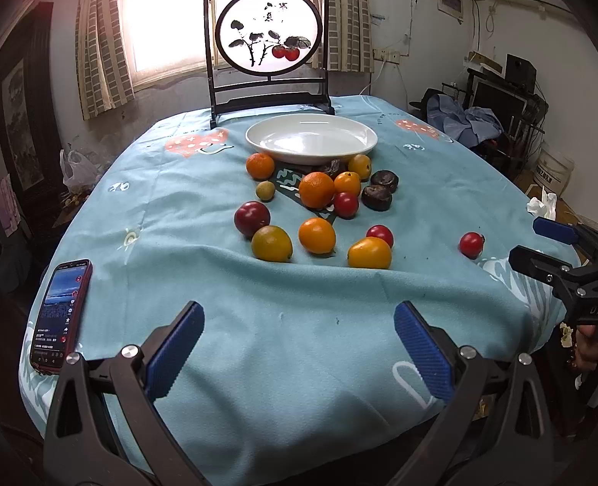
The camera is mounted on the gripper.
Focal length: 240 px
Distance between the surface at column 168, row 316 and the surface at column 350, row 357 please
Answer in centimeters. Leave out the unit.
16.3
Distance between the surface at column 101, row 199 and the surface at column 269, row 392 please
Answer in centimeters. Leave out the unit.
42.9
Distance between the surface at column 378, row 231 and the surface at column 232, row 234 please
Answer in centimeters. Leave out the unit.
16.1
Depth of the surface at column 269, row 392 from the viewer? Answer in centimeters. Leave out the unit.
13.3
